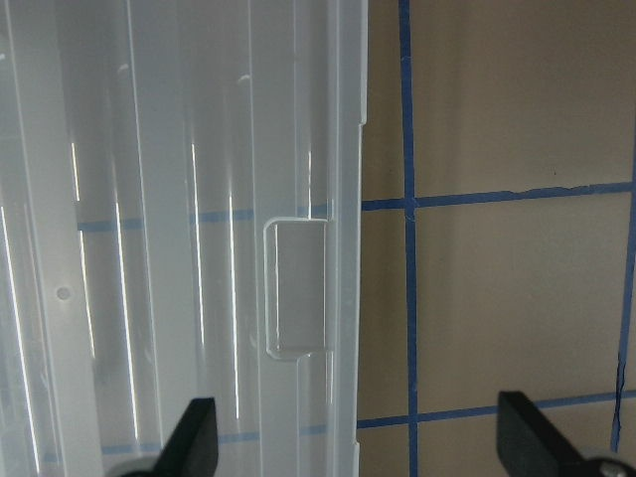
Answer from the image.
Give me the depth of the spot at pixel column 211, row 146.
I'd say 431 mm.
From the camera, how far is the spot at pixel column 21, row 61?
The camera is 400 mm from the spot at pixel column 21, row 61.
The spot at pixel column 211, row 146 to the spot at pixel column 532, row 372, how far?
roughly 414 mm
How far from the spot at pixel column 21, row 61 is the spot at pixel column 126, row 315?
Best guess: 247 mm.
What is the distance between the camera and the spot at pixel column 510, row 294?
I'd estimate 486 mm.
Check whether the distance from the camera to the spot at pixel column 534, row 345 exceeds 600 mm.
no
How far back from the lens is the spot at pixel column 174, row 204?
Somewhere near 438 mm.
